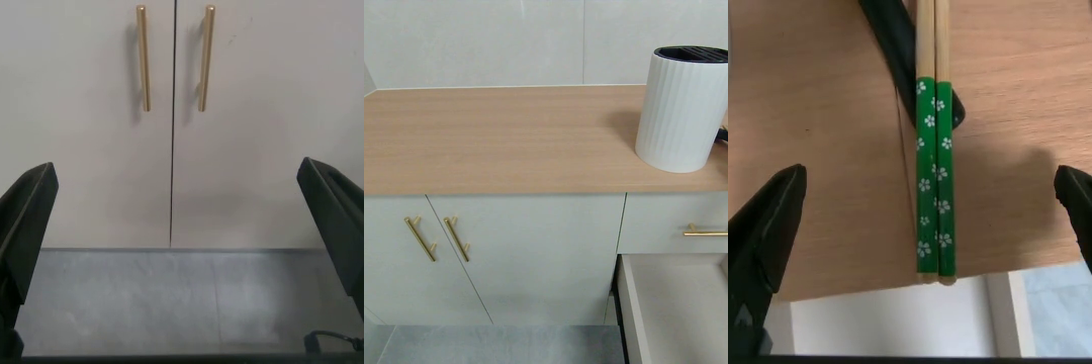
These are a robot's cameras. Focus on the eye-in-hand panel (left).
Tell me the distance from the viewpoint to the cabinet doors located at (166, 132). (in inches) Approx. 20.4 in.
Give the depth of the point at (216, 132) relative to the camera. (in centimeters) Approx. 52.7 cm.
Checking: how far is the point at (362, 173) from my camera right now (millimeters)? Approx. 635 mm.
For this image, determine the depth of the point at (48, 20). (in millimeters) Approx. 371 mm.
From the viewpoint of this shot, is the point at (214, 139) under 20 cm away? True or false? False.
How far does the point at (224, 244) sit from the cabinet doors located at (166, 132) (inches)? Approx. 15.0 in.
